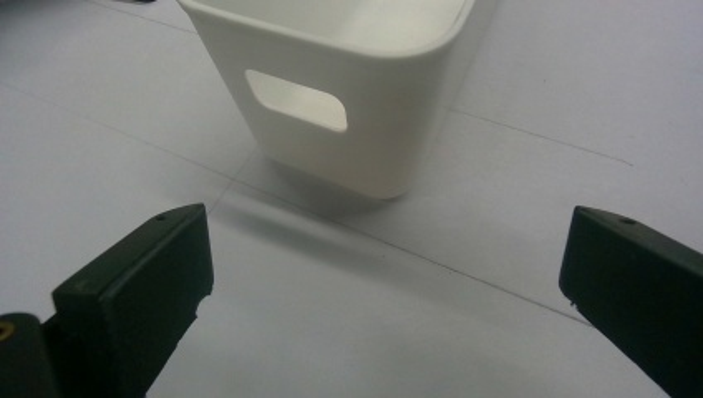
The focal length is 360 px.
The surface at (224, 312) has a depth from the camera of 6 inches.
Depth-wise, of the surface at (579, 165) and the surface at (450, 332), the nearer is the surface at (450, 332).
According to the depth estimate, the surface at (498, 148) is 8 inches from the camera.
